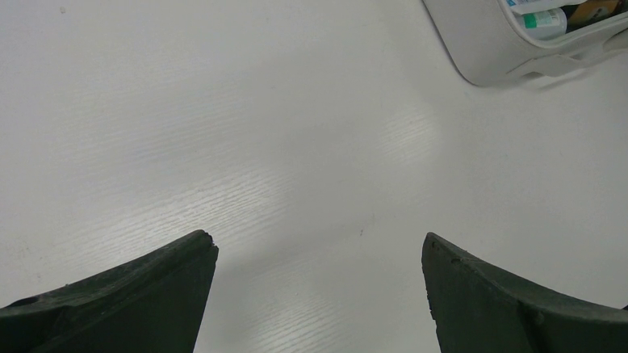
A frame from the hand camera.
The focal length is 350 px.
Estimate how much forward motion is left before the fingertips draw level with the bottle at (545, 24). Approximately 267 millimetres.
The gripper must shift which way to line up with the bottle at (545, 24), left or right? Right, judging by the image.
